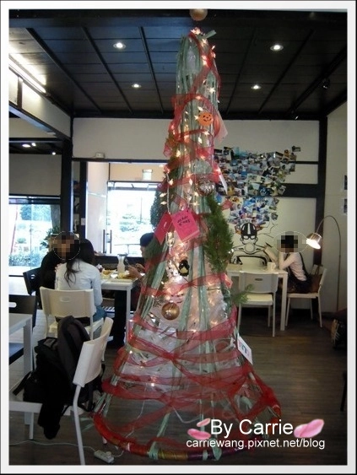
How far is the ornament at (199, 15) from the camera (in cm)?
262.0
